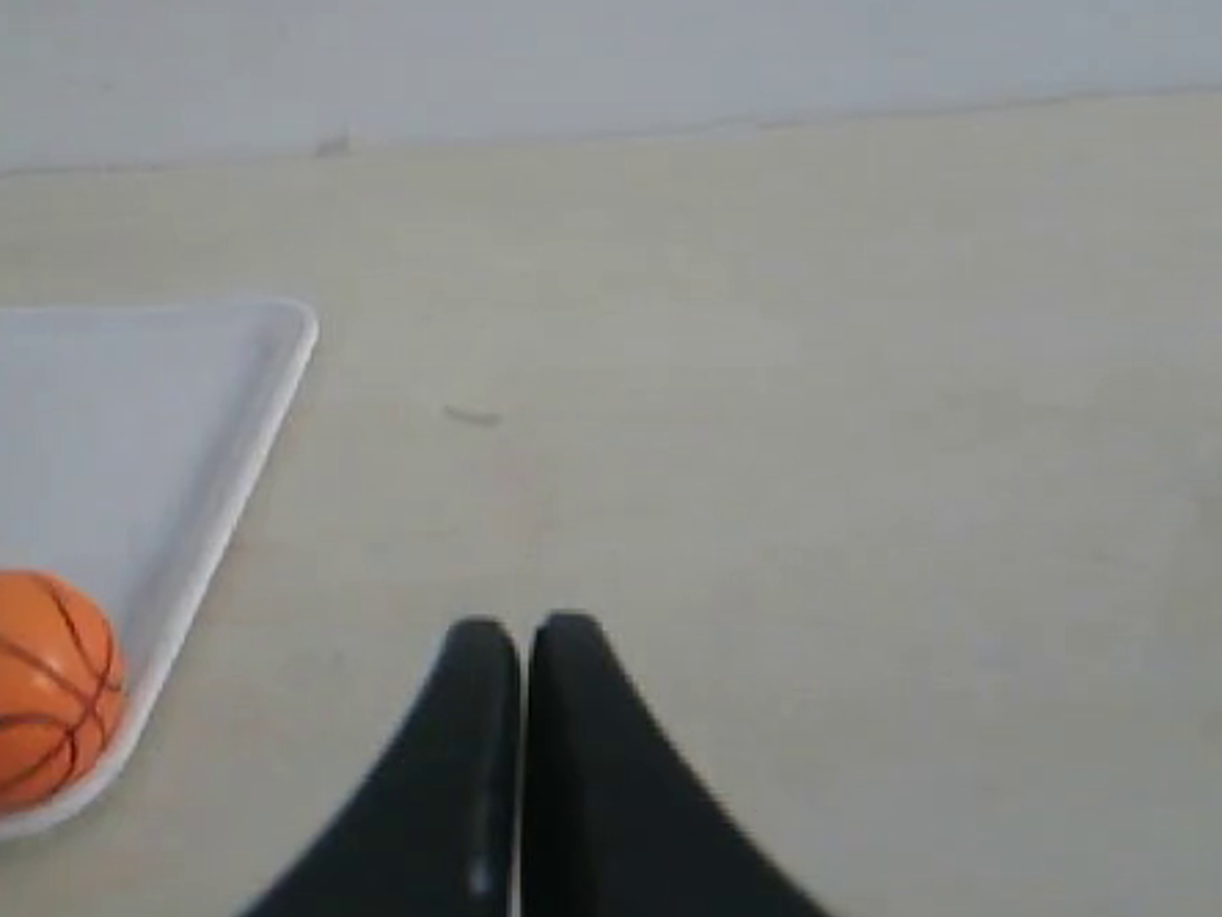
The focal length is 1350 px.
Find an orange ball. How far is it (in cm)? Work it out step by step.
Location: (1, 673)
Endpoints: (1, 571), (1, 810)
Span in the image = 810 - 571 = 239 px
Real span ≈ 6.1 cm
Distance = focal length × real span / span in the image = 1350 × 6.1 / 239 = 34.5 cm
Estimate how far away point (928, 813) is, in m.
0.334
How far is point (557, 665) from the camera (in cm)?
10.5
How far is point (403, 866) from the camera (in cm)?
7.8
